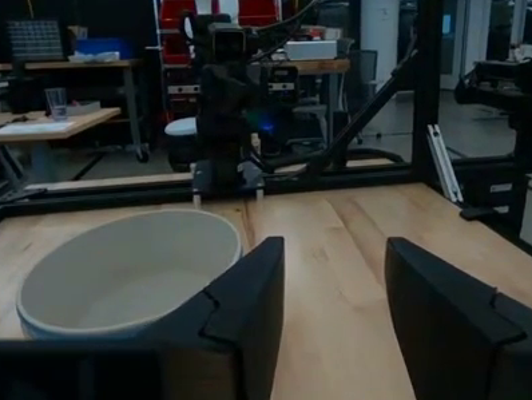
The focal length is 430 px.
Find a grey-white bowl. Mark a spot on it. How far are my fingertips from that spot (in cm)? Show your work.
Where the fingertips would meet: pixel (343, 261), depth ≈ 11.0 cm
Grey-white bowl: pixel (115, 280), depth ≈ 41.4 cm
Forward = object depth - fingertip depth = 41.4 - 11.0 = 30.4 cm
Right of the fingertips ≈ -19.1 cm
Down from the fingertips ≈ 7.2 cm
Total distance = √(forward² + right² + down²) = √(30.4² + (-19.1)² + 7.2²) = 36.6 cm
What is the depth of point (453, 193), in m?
0.746
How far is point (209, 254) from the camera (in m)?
0.411
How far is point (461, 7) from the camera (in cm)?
531.5
